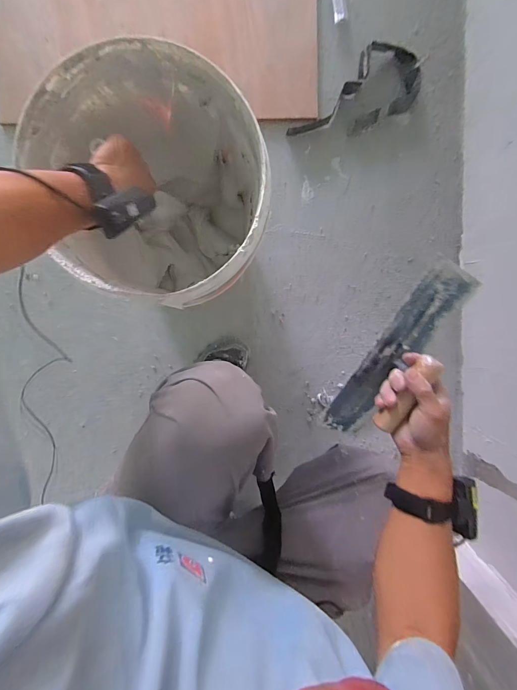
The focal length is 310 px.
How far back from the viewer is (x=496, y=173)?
67.4cm

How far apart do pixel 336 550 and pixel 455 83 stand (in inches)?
39.63

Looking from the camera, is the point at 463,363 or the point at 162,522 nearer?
the point at 162,522

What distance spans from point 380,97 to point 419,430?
2.402ft

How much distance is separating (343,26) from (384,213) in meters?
0.425

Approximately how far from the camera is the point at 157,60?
0.363m

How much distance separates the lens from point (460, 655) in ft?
2.336

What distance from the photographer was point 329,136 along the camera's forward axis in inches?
28.33

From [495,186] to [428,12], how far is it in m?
0.439

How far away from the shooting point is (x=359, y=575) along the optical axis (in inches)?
19.63

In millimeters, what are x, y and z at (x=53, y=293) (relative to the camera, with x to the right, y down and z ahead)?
(-490, -124, 716)

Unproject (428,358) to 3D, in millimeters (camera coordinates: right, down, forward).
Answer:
(217, 16, 412)

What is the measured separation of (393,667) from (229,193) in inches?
26.73

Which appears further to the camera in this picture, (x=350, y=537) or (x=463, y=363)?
(x=463, y=363)

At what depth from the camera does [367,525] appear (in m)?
0.532

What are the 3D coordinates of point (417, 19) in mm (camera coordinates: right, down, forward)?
(362, -746, 709)

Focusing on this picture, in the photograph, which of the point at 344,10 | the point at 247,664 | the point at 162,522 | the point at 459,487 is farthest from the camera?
the point at 344,10

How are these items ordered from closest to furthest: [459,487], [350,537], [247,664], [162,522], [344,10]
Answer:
1. [247,664]
2. [162,522]
3. [459,487]
4. [350,537]
5. [344,10]

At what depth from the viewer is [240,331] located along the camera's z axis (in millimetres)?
778

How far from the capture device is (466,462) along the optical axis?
2.648 ft

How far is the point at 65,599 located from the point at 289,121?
2.797 ft

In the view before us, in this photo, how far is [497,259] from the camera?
0.686 m

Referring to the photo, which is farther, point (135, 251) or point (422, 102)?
point (422, 102)
